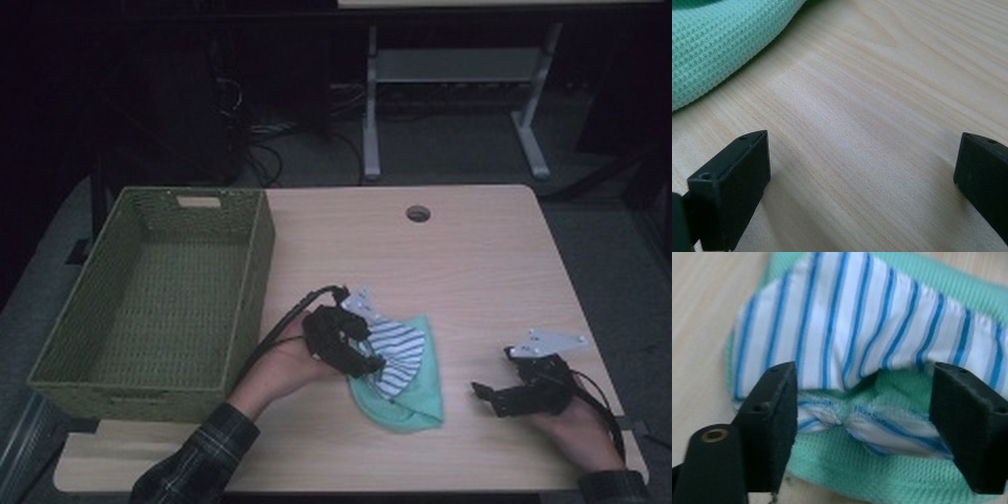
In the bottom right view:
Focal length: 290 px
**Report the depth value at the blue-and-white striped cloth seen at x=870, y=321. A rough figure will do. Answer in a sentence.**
In this image, the depth of the blue-and-white striped cloth seen at x=870, y=321 is roughly 127 mm.

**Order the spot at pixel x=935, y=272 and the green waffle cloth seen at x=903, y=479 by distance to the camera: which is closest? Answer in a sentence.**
Between the spot at pixel x=935, y=272 and the green waffle cloth seen at x=903, y=479, the one closer to the camera is the green waffle cloth seen at x=903, y=479.

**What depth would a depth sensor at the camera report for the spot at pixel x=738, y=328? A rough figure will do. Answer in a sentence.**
From the viewpoint of this photo, the spot at pixel x=738, y=328 is 133 mm away.

